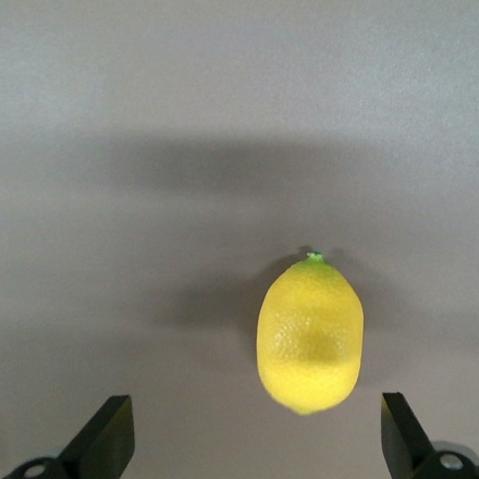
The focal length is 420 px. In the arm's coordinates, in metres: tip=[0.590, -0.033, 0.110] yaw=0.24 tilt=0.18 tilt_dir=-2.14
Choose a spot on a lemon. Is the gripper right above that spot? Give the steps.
Lemon: at (310, 317)
Spot straight below the gripper: (281, 324)
Error right in the image ≈ 0.016 m
Error up in the image ≈ 0.004 m
Image right, in the arm's axes = (cos(yaw), sin(yaw)) = (cos(0.24), sin(0.24)) = (0.971, 0.238)
Image up, in the arm's axes = (-sin(yaw), cos(yaw)) = (-0.238, 0.971)
Move = error right × image right + error up × image up = 0.016 × (0.971, 0.238) + 0.004 × (-0.238, 0.971) = (0.015, 0.008) m
Goal = tip + move = (0.590, -0.033) + (0.015, 0.008) = (0.605, -0.025) m
Length of the move = √(0.015² + 0.008²) = 0.017 m
Lined up (within 0.02 m)? 0.017 < 0.02, so yes
